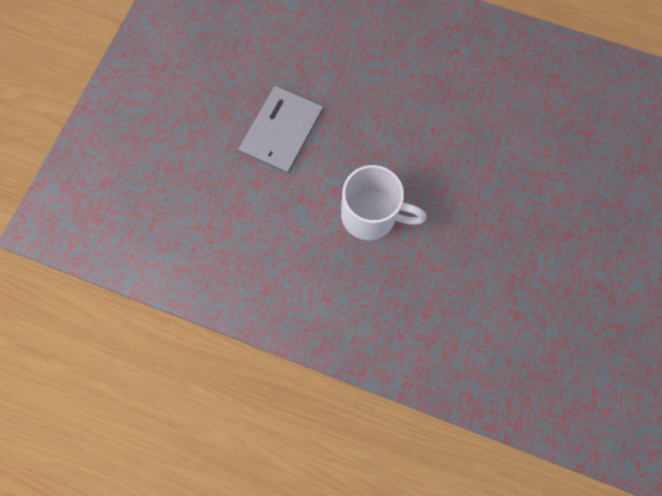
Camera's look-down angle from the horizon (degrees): 75
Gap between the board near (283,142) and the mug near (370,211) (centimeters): 9.0
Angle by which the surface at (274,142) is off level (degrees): 0
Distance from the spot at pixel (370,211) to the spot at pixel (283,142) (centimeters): 16.0
